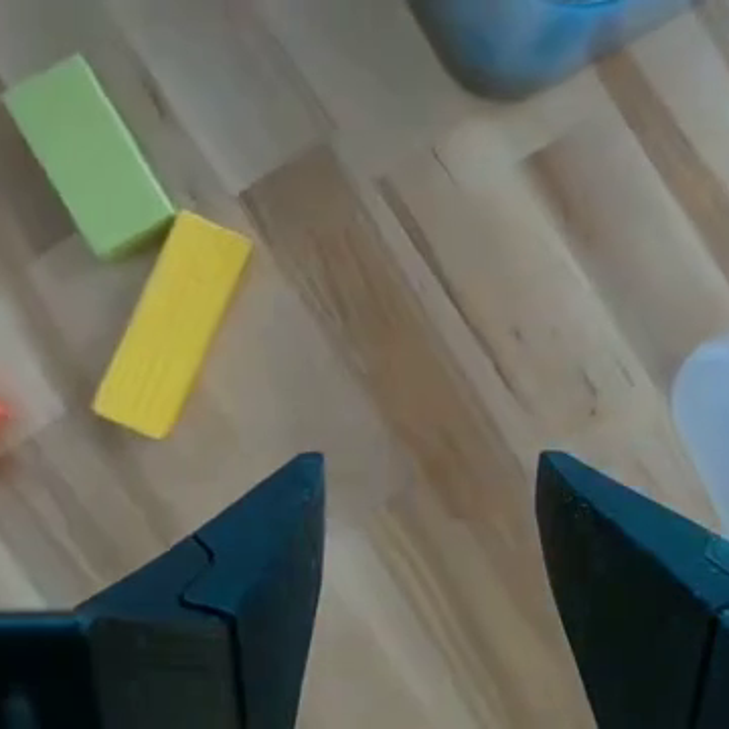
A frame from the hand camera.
**Question:** Seen from the wrist camera, if the yellow bar seen at (150, 375) were carried over to a box held by the gripper, which way would the yellow bar seen at (150, 375) move, right or left?
**Answer:** right

**Question:** Assuming x increases rightward, does the yellow bar seen at (150, 375) have a larger x-coordinate than the image's centre pixel?
**Answer:** no

**Question:** Viewing this photo on a small screen that starts at the top and scrolls down, which of the yellow bar seen at (150, 375) or the light green bar seen at (77, 138) comes into view last?
**Answer:** the yellow bar

**Question:** To get the light green bar seen at (77, 138) farther from the gripper, should someone slide it left or right in the camera image?
**Answer:** left

